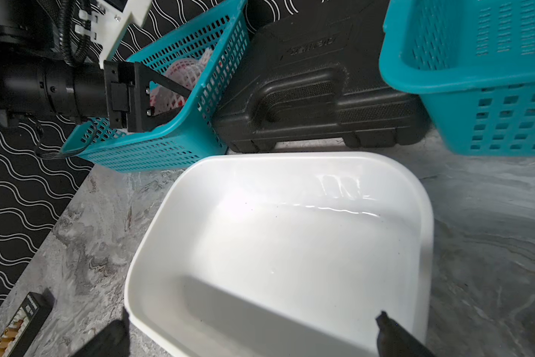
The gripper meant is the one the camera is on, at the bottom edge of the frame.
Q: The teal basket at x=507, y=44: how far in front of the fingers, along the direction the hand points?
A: Approx. 20.2 centimetres.
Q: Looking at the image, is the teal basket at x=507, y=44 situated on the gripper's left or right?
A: Hmm, right.
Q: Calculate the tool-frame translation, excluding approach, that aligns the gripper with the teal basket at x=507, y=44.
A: Shift 23.0 centimetres to the right and 9.7 centimetres up.
